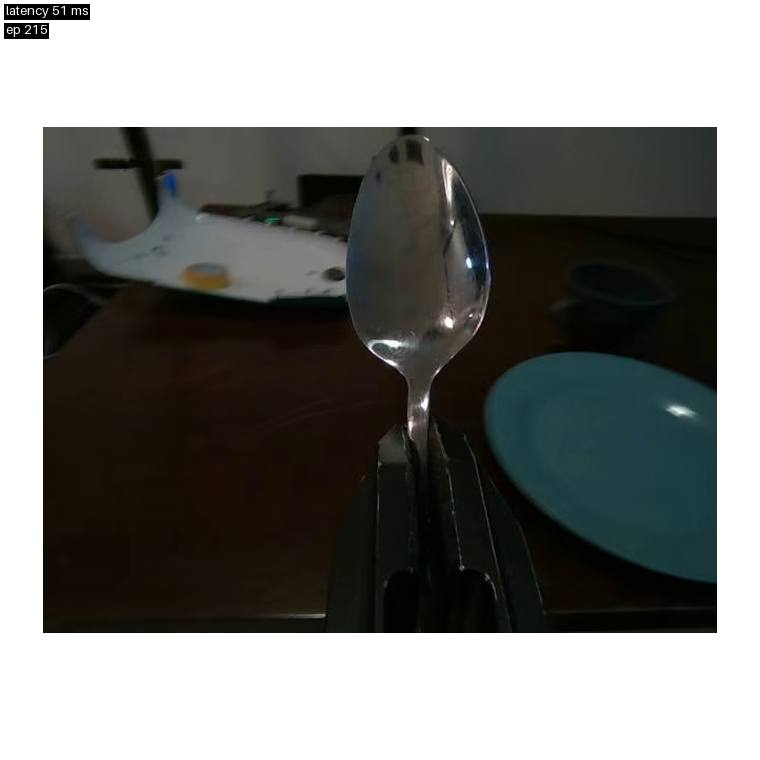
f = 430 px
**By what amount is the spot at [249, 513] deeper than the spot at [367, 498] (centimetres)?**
18.0 cm

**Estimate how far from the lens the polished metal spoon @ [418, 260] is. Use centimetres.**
12.0 cm

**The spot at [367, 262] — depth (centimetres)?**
12.7 cm

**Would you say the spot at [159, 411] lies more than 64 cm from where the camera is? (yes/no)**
no

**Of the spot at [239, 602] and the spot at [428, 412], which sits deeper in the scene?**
the spot at [239, 602]

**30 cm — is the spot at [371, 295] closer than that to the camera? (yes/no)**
yes

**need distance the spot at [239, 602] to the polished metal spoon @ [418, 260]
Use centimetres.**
19.3 cm

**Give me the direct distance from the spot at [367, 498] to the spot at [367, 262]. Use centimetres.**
7.2 cm

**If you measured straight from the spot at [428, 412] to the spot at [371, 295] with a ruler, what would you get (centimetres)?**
3.8 cm

